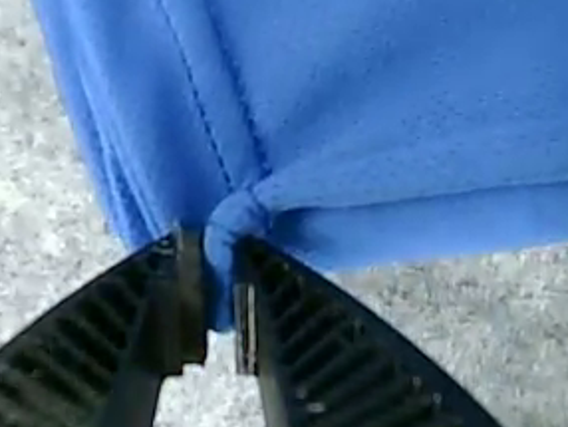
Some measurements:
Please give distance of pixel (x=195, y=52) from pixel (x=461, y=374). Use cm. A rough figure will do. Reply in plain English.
Looks like 7 cm.
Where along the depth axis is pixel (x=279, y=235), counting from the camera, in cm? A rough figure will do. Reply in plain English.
Its depth is about 13 cm.
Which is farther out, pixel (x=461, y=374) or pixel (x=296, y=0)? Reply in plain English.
Pixel (x=461, y=374), I'd say.
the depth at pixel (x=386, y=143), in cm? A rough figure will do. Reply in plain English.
Somewhere near 13 cm.
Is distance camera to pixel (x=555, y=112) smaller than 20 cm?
Yes.
